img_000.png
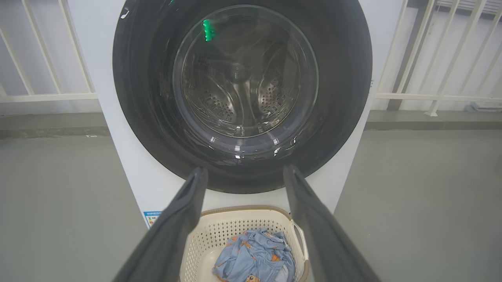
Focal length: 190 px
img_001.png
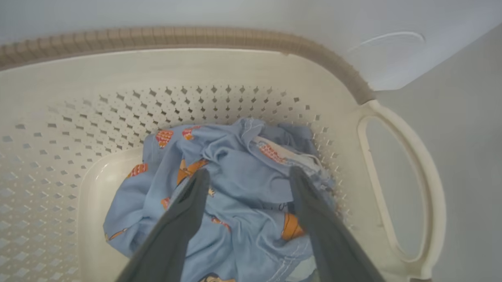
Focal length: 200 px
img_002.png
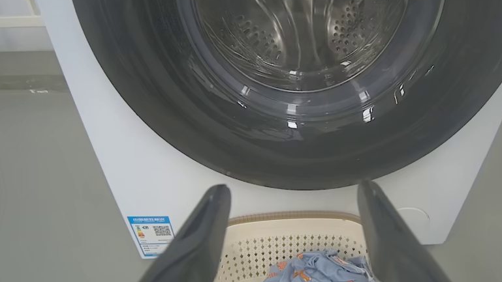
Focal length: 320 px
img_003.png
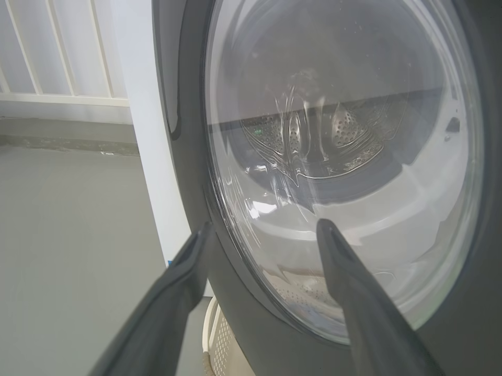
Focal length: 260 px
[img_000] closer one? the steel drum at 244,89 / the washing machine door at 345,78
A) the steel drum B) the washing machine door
B)
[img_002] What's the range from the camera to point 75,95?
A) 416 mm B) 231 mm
A)
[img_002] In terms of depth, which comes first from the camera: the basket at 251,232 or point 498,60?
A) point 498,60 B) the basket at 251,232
A)
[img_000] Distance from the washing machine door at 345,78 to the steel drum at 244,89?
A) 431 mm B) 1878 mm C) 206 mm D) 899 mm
C)
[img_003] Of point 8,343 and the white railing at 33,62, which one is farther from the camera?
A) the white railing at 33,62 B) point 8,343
A)
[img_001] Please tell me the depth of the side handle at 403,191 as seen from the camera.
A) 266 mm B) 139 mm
A)
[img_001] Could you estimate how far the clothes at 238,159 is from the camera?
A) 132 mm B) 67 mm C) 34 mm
A)
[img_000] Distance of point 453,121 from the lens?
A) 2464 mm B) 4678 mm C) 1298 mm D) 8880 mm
C)
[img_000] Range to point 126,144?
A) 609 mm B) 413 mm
B)
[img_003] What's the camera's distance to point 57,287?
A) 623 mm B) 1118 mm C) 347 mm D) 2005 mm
A)
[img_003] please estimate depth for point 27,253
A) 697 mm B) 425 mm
A)
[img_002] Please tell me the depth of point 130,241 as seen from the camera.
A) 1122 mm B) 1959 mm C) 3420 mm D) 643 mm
D)
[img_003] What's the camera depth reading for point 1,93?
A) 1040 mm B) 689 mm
A)
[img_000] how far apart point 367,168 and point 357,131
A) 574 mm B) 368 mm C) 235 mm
A)
